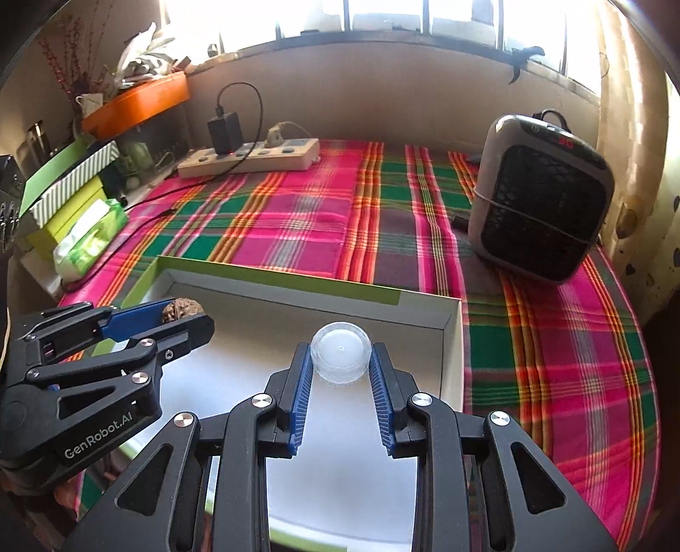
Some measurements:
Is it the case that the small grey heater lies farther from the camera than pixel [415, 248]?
No.
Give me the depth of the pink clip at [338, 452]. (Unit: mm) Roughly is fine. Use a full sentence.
I can't spot any pink clip.
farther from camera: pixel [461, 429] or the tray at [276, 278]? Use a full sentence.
Of pixel [461, 429] and the tray at [276, 278], the one farther from the camera is the tray at [276, 278].
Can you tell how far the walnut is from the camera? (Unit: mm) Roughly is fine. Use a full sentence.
From where the picture was taken, the walnut is about 132 mm away.
